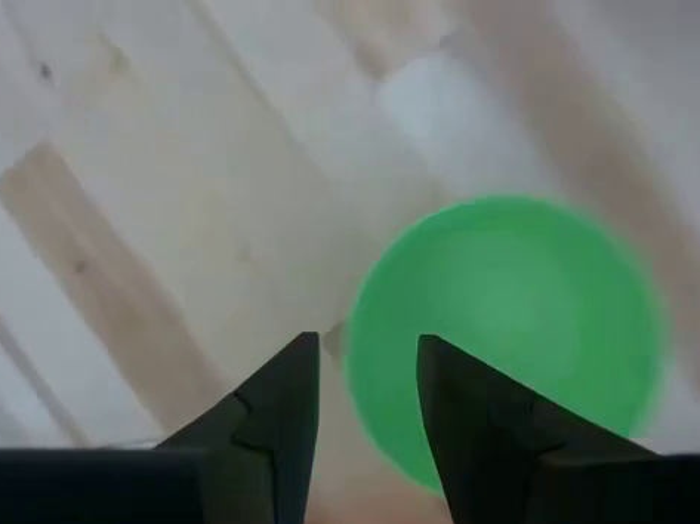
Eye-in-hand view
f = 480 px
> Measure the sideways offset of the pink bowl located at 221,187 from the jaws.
Not visible.
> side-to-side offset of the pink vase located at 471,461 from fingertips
Can't see any pink vase.
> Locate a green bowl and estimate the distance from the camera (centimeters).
506,341, 20.7 cm
